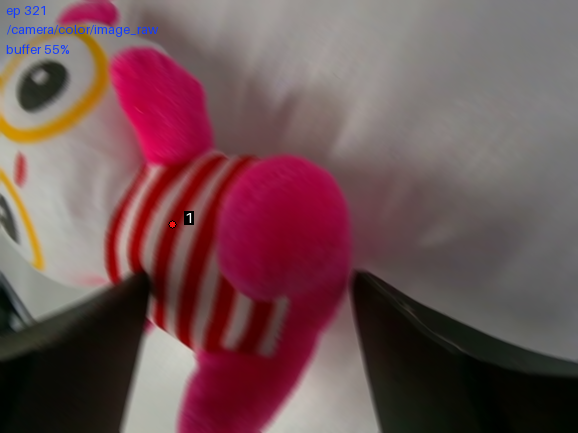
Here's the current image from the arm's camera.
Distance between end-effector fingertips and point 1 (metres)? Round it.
Distance is 0.04 meters.
